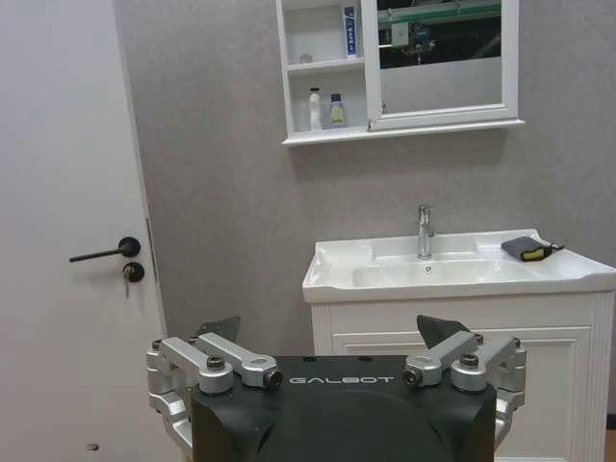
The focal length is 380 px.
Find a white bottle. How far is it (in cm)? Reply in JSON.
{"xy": [316, 110], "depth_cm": 130.5}
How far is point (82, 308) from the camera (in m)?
0.96
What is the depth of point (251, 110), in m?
1.40
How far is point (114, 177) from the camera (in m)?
0.90
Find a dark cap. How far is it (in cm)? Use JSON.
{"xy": [336, 98], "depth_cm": 130.2}
